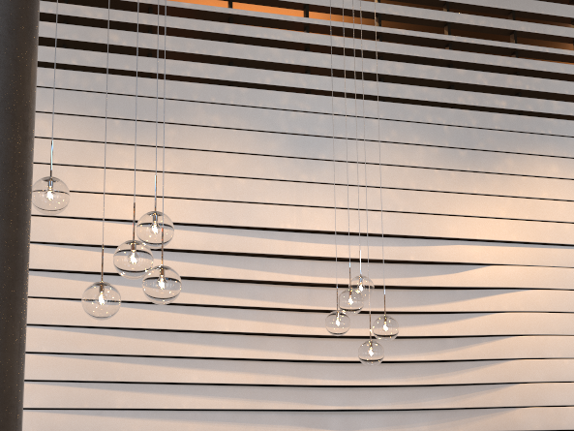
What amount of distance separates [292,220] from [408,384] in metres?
1.59

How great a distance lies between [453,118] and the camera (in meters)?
6.71

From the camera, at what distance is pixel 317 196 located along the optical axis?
6.23m

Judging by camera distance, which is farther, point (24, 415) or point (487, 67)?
point (487, 67)

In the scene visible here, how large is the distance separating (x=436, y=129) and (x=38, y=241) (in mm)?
3077

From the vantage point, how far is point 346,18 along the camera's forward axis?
9213 mm

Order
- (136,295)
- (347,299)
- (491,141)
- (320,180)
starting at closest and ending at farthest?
1. (347,299)
2. (136,295)
3. (320,180)
4. (491,141)

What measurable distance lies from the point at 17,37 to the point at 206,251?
3771mm

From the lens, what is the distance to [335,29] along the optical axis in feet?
22.1

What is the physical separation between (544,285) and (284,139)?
2.30 m

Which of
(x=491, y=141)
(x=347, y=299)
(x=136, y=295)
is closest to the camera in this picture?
(x=347, y=299)

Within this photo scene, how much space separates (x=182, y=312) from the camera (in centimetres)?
594

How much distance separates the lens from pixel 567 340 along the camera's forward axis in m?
6.45

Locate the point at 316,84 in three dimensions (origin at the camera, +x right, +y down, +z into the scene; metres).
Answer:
(0.22, -0.97, 6.46)

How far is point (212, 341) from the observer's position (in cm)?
603

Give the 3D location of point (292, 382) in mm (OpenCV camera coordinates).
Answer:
(43, 1243, 6292)

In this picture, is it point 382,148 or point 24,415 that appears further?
point 382,148

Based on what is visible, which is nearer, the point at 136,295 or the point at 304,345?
the point at 136,295

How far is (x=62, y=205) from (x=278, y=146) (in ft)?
8.90

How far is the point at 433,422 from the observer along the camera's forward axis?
652 centimetres

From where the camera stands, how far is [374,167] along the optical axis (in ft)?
21.1

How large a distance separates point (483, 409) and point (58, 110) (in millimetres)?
3789

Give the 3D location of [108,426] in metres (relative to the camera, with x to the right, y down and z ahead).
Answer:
(-1.20, 1.42, 5.66)
